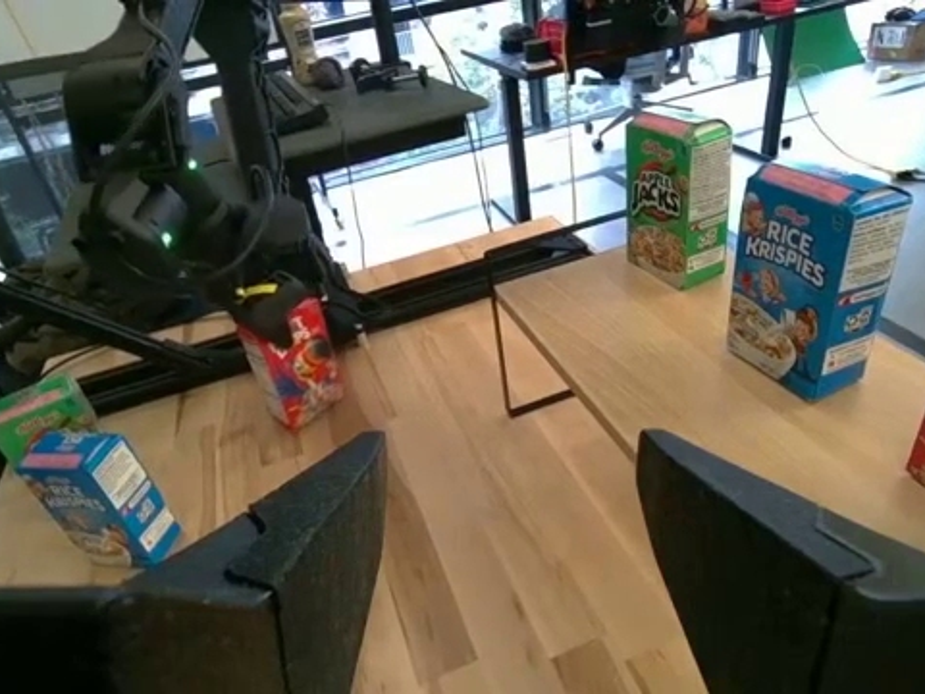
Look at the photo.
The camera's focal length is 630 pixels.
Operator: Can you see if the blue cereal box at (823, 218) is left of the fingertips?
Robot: nope
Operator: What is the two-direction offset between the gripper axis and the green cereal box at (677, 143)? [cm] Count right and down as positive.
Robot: (14.0, -3.6)
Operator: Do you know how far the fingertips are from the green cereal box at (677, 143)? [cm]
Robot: 39.3
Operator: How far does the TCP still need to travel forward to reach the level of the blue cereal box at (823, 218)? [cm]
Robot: 23.0
